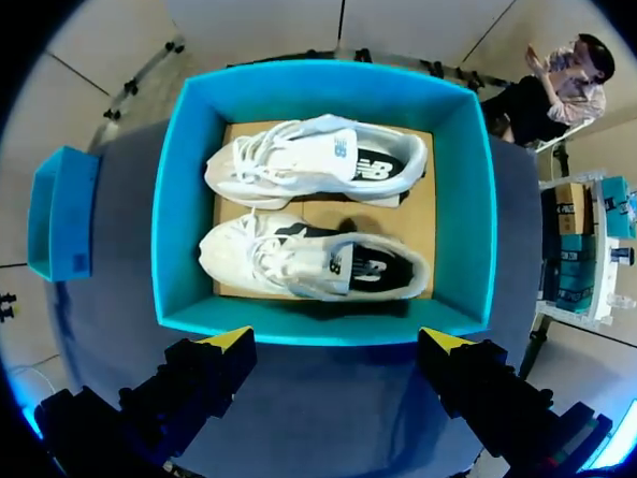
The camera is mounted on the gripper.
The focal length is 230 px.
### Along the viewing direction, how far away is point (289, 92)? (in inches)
10.0

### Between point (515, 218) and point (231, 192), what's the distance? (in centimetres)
51.0

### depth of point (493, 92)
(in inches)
43.6

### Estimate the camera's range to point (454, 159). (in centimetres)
26.2

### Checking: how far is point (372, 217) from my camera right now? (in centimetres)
32.7

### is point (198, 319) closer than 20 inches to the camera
yes

